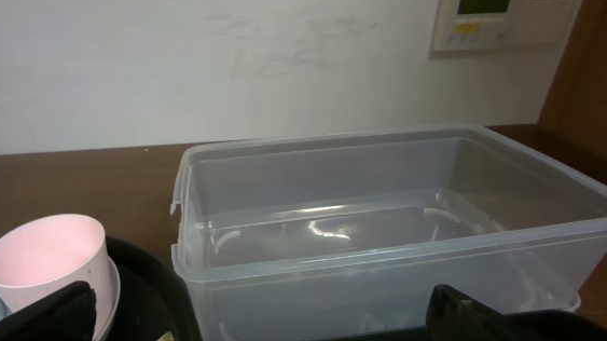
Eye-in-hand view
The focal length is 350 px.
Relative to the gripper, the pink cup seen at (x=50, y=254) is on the left.
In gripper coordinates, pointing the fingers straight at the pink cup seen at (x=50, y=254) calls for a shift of 0.16 m left and 0.10 m down.
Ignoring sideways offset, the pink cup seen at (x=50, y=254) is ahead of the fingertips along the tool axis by 0.14 m.
